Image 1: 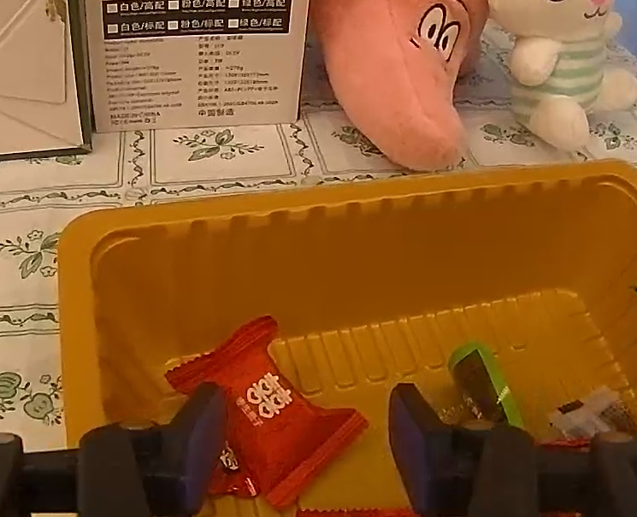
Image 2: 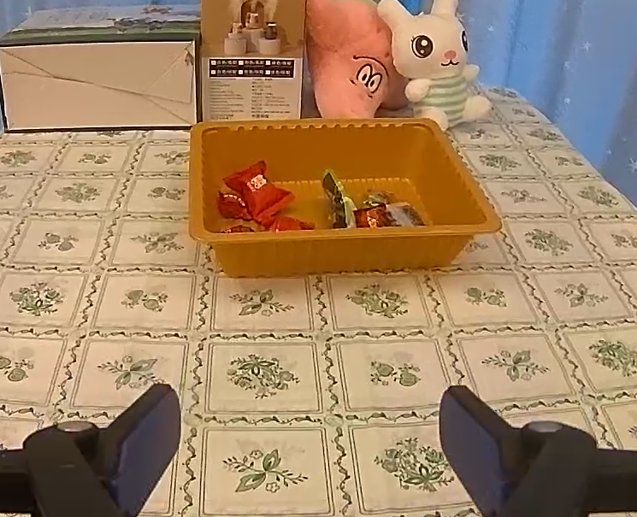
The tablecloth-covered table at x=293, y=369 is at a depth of 48 cm.
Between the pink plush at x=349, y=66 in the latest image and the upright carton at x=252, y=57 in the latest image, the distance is 13 cm.
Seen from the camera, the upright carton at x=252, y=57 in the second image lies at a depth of 78 cm.
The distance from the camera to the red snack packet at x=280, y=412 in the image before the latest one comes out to 23 cm.
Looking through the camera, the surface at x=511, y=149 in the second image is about 81 cm away.
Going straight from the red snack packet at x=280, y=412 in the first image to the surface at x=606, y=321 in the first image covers 18 cm.
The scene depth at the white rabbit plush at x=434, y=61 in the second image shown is 78 cm.
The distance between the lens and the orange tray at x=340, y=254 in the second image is 56 cm.
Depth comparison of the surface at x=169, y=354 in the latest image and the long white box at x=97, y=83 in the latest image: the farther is the long white box at x=97, y=83 in the latest image.
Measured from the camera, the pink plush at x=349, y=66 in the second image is 81 cm away.
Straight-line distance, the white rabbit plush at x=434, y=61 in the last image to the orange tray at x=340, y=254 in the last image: 36 cm.
